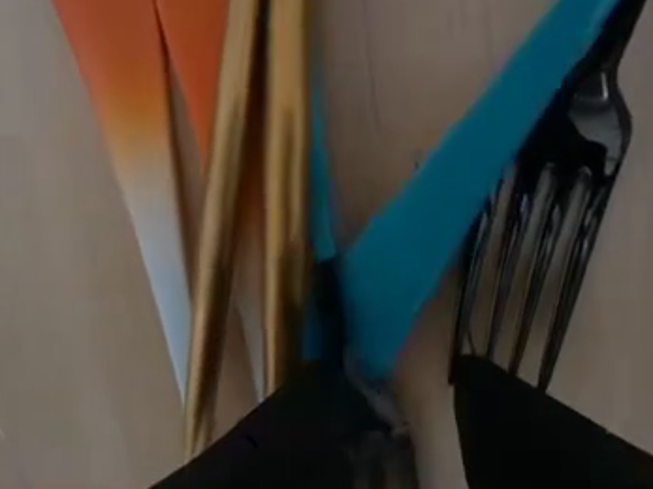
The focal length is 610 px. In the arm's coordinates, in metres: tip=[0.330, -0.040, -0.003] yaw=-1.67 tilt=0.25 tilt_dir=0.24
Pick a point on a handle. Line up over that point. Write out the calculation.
Handle: at (360, 337)
Going straight down, the gripper lands at: (410, 386)
Error right in the image ≈ -0.009 m
Error up in the image ≈ 0.009 m
Image right, in the arm's axes = (cos(yaw), sin(yaw)) = (cos(-1.67), sin(-1.67)) = (-0.099, -0.995)
Image up, in the arm's axes = (-sin(yaw), cos(yaw)) = (0.995, -0.099)
Move = error right × image right + error up × image up = -0.009 × (-0.099, -0.995) + 0.009 × (0.995, -0.099) = (0.010, 0.008) m
Goal = tip + move = (0.330, -0.040) + (0.010, 0.008) = (0.340, -0.032) m
Length of the move = √(0.010² + 0.008²) = 0.013 m
Already lined up (within 0.02 m)? 0.013 < 0.02, so yes
